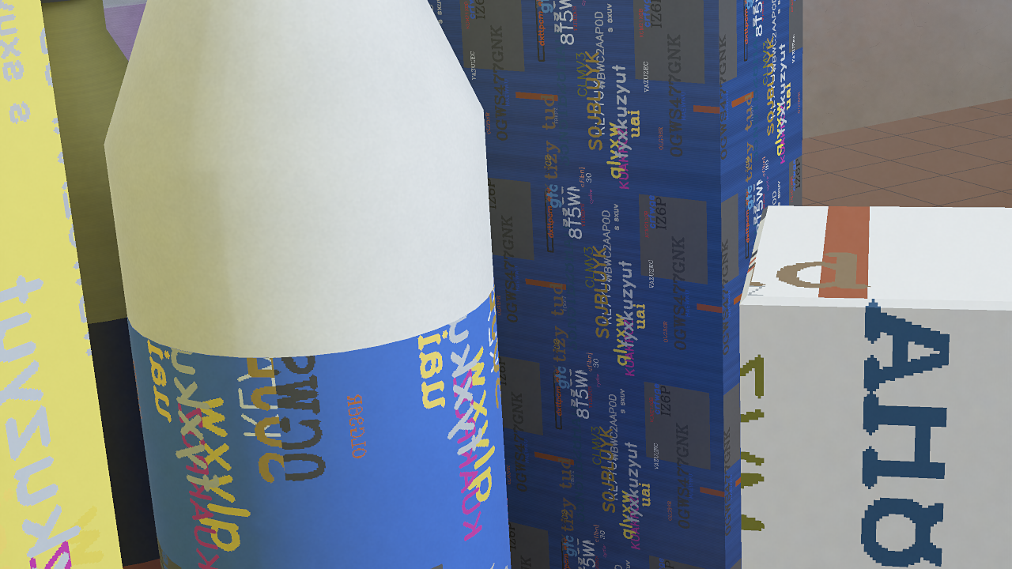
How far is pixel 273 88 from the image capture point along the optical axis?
0.29m

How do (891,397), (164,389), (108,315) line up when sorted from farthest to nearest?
(108,315) → (164,389) → (891,397)

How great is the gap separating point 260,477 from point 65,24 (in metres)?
0.14

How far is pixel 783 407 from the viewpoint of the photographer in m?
0.19

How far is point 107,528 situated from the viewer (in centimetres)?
20.4

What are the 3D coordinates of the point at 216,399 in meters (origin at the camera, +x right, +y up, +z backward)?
(-0.055, -0.022, -0.305)

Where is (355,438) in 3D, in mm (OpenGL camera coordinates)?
(-29, -29, -306)

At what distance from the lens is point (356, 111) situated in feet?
0.96

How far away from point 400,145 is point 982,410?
13.9cm

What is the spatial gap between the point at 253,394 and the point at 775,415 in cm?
13.8

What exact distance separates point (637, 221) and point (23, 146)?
234mm

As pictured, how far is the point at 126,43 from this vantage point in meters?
3.17

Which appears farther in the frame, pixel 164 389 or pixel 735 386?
pixel 735 386

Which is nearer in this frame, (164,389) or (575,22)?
(164,389)

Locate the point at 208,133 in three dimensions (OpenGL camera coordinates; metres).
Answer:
(-0.054, 0.027, -0.291)

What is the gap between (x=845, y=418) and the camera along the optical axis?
0.619ft

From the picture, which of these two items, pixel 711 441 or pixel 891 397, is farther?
pixel 711 441

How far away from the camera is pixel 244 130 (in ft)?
0.95

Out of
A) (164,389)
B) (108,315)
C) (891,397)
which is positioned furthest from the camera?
(108,315)

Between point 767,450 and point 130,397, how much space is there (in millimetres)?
238

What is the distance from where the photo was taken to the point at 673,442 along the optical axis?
1.364ft

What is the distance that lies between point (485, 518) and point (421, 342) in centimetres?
4.6

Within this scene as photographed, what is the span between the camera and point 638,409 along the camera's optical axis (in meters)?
0.42
